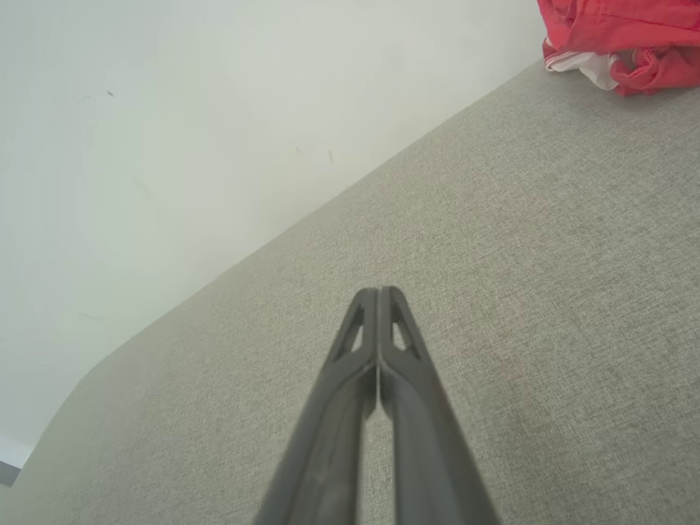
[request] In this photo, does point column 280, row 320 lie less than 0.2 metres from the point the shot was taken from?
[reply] no
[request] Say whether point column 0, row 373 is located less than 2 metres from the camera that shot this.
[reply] yes
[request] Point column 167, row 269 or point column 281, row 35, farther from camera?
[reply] point column 167, row 269
